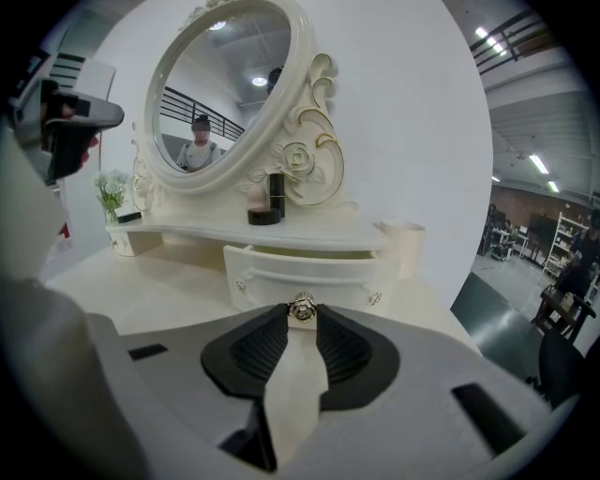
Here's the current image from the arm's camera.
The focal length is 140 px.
the cream cup located at (404,247) z distance from camera	7.6 inches
the dark bottle located at (276,193) z-depth	9.0 inches
range to the low black jar located at (263,217)	7.8 inches
distant one of the point at (223,300), the point at (268,204)	the point at (268,204)
depth order the point at (345,234) vs the point at (224,323) - farther	the point at (345,234)
the point at (402,304) camera depth	6.4 inches
